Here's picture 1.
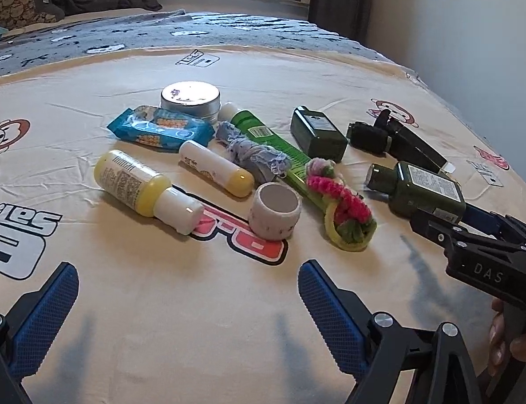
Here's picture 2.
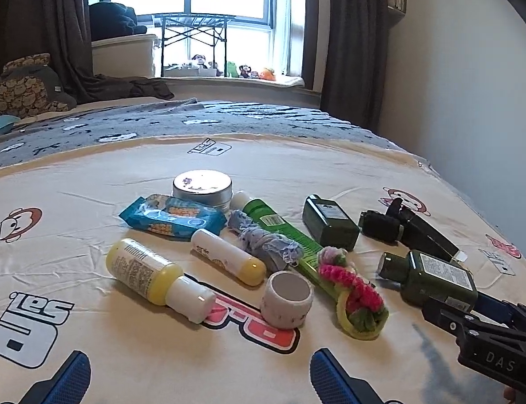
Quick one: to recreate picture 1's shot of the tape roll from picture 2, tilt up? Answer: no
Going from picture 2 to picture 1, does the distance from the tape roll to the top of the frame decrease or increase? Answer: decrease
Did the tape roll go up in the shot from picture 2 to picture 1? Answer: yes
